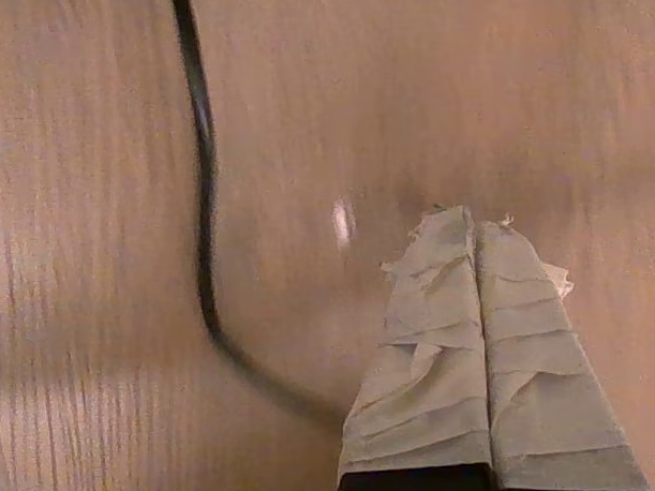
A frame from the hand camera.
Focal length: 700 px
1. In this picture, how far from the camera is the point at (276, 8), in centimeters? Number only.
38.5
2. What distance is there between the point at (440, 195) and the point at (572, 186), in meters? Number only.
0.117
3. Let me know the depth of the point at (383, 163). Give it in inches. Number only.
18.2
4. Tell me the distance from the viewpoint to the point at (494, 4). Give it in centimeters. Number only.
45.4
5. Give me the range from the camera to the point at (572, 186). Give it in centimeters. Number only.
39.6
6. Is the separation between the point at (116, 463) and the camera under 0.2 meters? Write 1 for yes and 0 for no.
0
